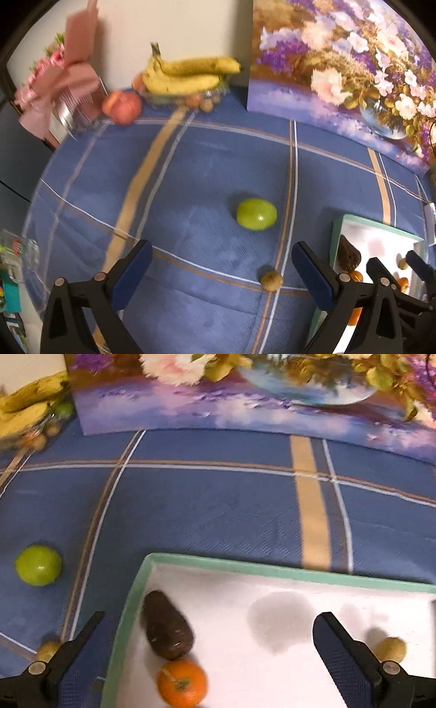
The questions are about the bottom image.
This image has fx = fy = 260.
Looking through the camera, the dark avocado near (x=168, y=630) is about 6.2 inches away.
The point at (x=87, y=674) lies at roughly 2.9 inches from the camera.
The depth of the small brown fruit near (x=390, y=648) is 5.9 inches.
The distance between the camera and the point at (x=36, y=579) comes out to 7.5 inches.
